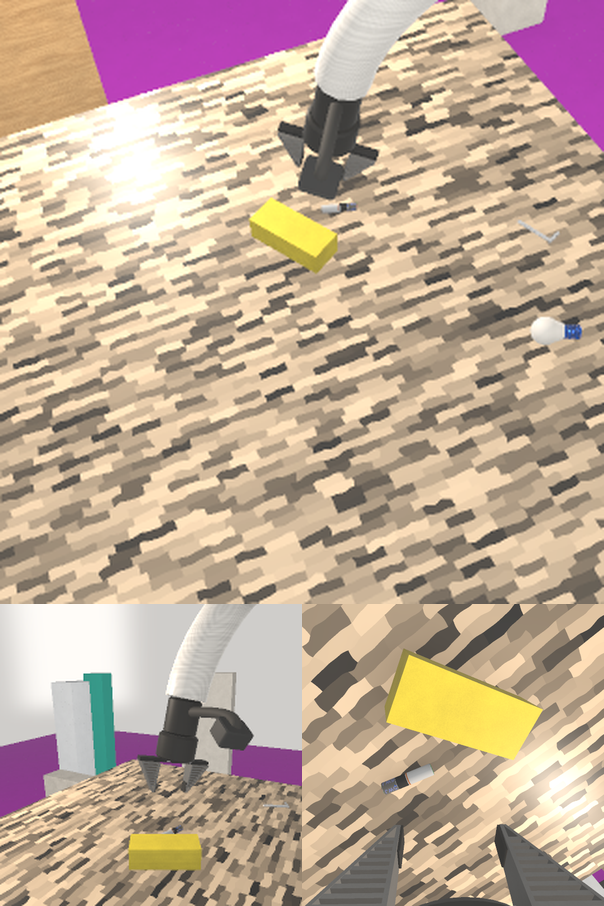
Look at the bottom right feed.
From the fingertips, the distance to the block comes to 7.7 cm.
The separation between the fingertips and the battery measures 8.1 cm.
